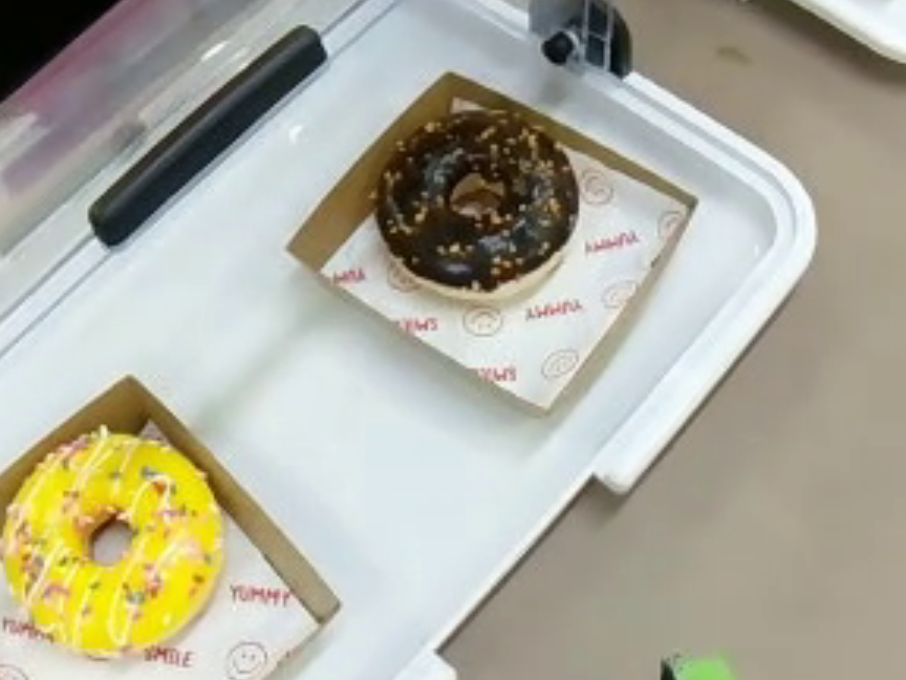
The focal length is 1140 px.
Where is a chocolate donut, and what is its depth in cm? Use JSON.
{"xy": [479, 190], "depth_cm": 52.3}
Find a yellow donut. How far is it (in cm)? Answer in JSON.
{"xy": [102, 480], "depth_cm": 46.8}
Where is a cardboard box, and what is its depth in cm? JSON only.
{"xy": [347, 206], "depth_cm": 53.0}
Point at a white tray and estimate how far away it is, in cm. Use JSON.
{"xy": [394, 470], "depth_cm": 48.8}
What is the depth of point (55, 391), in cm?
52.8
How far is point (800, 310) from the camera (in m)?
0.500
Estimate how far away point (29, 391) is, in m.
0.530
